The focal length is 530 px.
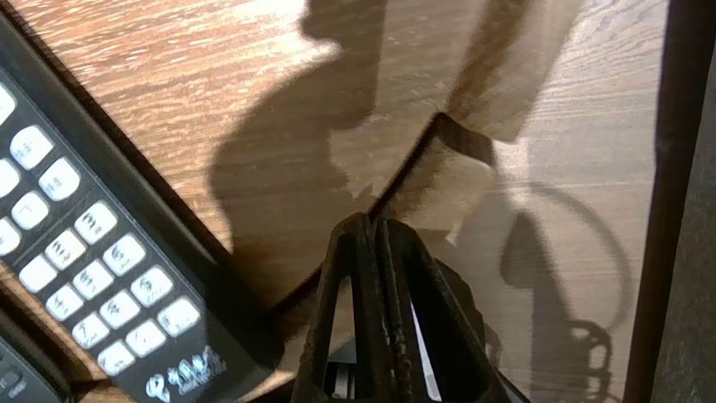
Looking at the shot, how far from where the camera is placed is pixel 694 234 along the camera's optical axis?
1.919 ft

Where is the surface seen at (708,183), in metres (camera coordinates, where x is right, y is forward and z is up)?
(0.341, 0.551, 0.016)

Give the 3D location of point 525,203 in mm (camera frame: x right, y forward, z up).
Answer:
(230, 766, -5)

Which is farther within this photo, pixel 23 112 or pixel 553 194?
pixel 553 194

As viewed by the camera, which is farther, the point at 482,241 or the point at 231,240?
the point at 482,241

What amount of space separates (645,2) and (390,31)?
2.103 feet

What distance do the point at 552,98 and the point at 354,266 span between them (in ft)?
2.16

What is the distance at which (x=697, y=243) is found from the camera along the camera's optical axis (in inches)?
22.80

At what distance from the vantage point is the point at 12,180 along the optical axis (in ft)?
0.42

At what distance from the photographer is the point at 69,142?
12.2cm

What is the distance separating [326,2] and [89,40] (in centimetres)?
6.1

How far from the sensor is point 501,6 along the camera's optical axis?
114mm

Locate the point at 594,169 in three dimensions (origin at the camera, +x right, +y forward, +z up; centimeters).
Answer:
(30.8, 73.4, 4.1)

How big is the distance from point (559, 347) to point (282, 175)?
2.676 feet

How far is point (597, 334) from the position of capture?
0.82 m

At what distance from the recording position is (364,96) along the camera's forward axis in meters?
0.13

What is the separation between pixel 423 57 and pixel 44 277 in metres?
0.11

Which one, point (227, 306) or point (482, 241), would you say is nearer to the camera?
point (227, 306)

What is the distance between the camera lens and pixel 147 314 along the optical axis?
0.14 meters

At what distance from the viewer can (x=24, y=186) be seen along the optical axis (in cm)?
12.7

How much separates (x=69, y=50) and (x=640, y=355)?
2.929ft
